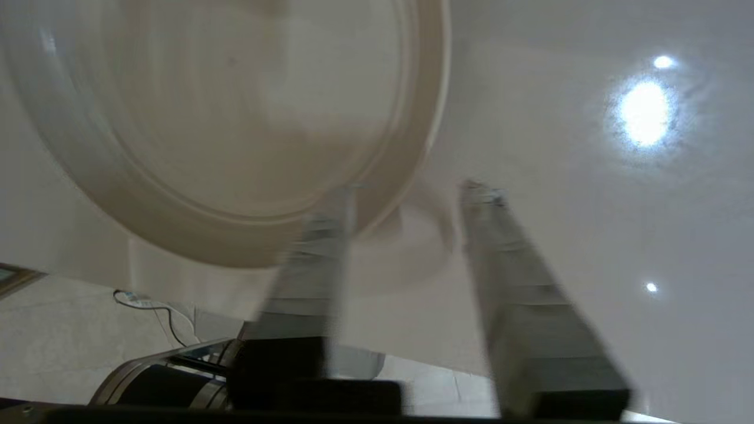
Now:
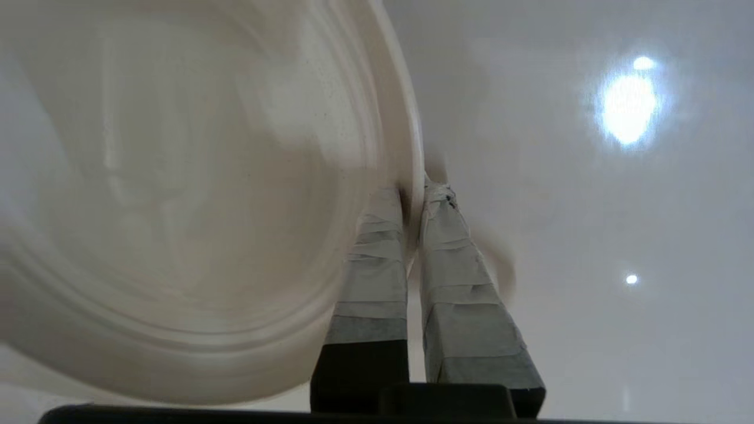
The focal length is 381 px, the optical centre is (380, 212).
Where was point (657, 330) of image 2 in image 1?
[636, 207]
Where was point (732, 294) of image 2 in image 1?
[695, 169]
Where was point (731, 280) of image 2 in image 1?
[694, 156]
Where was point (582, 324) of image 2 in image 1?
[574, 205]
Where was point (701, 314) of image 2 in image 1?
[671, 189]
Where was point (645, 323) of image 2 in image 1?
[627, 200]
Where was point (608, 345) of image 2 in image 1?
[597, 225]
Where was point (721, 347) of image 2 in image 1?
[690, 220]
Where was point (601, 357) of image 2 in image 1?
[591, 236]
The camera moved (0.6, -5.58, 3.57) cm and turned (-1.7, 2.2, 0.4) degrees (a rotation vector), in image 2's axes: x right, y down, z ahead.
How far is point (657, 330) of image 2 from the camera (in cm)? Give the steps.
Match in image 1: (636, 207)
Lens distortion: small
Without the rotation = (636, 207) rotated by (1.7, -2.2, -0.4) degrees = (615, 194)
Disparity in y = 194 - 330 = -136 px
Pixels from centre = 194 - 212 = -18 px
Depth = (focal length * move down - pixels from centre * move ahead) / disparity = (381 * (-5.58) - (-18) * 3.57) / (-136) = (-2125.98 - (-64.26)) / (-136) = -2061.72 / (-136) = 15.2 cm
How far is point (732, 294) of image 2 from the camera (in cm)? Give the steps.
Match in image 1: (695, 169)
Lens distortion: small
Without the rotation = (695, 169) rotated by (1.7, -2.2, -0.4) degrees = (672, 157)
Disparity in y = 157 - 294 = -137 px
Pixels from centre = 157 - 212 = -55 px
Depth = (focal length * move down - pixels from centre * move ahead) / disparity = (381 * (-5.58) - (-55) * 3.57) / (-137) = (-2125.98 - (-196.35)) / (-137) = -1929.63 / (-137) = 14.1 cm
